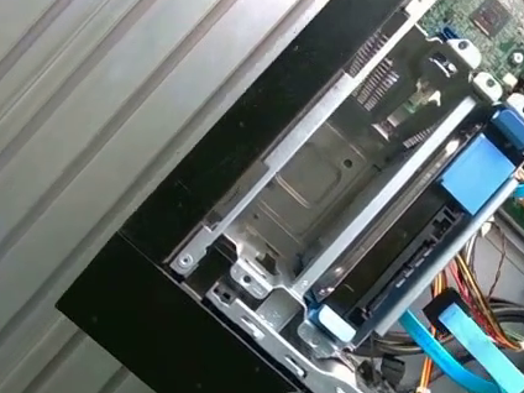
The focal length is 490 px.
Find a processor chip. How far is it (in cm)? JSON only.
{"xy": [492, 15], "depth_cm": 33.2}
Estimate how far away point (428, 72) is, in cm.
21.7
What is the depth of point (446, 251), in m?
0.204
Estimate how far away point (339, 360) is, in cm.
20.9
